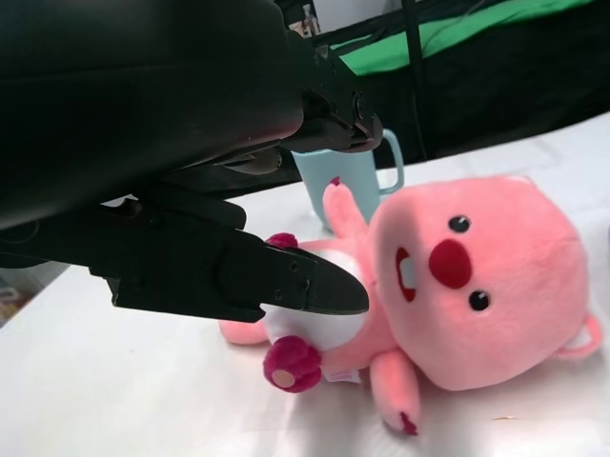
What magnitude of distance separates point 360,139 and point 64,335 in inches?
16.20

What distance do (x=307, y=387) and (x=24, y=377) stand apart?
322 millimetres

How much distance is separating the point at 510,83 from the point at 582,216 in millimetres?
575

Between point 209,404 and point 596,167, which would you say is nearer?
point 209,404

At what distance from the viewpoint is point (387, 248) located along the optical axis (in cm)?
19.0

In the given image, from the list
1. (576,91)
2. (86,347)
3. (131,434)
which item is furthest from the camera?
(576,91)

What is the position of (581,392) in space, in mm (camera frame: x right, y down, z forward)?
(145, 88, 199)

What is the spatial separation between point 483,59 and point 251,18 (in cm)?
84.0

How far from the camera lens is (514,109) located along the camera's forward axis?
2.625 ft

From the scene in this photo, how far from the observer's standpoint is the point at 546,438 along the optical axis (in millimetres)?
186

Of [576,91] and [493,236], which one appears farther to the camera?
[576,91]

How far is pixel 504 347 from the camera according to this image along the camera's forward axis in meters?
0.163

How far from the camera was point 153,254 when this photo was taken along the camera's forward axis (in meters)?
0.094

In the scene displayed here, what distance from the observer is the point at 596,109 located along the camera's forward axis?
753 mm

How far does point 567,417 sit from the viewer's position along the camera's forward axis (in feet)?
0.626

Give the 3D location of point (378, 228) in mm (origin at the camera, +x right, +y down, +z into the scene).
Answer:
(35, 0, 195)

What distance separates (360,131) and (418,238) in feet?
0.201

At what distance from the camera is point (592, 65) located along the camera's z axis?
28.39 inches

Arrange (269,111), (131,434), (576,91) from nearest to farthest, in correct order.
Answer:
(269,111) < (131,434) < (576,91)

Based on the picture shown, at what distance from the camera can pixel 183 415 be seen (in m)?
0.264

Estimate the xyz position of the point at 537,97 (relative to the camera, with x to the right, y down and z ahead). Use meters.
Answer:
(0.472, -0.273, 0.779)

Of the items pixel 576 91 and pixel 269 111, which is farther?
pixel 576 91

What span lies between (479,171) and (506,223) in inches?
11.78
